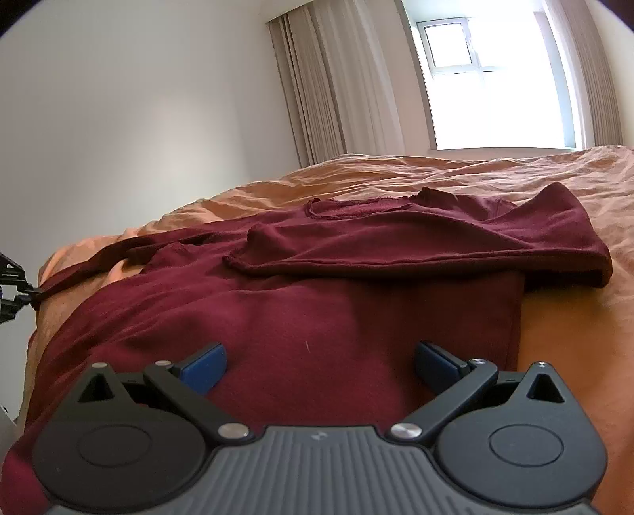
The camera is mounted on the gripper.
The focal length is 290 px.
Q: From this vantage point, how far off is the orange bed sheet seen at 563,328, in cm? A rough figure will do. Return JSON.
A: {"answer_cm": 12}
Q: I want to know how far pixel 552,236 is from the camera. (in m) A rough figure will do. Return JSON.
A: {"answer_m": 0.16}
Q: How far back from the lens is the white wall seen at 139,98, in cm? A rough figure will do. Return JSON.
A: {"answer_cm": 143}
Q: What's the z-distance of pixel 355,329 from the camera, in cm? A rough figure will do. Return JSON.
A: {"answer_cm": 16}
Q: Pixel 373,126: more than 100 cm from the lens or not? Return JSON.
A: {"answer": true}
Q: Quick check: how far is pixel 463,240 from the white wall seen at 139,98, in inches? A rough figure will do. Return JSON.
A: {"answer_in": 84}
